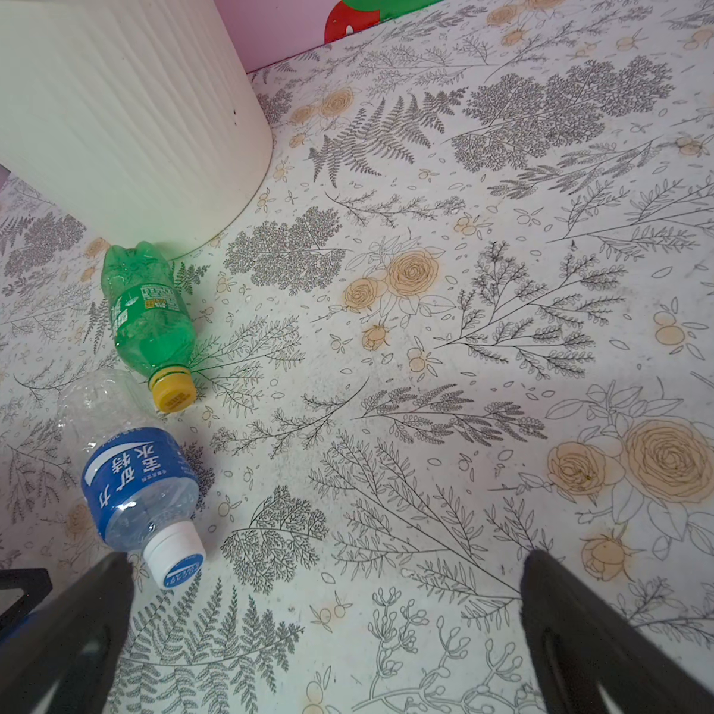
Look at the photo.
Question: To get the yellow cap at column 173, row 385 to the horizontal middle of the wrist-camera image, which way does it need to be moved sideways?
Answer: Right.

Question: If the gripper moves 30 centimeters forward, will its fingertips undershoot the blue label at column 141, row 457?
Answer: No.

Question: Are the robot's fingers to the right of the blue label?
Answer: Yes.

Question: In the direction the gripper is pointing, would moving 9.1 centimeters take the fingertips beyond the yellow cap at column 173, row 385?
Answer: No.

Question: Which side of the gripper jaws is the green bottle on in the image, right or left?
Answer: Left.

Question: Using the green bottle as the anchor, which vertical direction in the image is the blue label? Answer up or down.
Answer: Down.

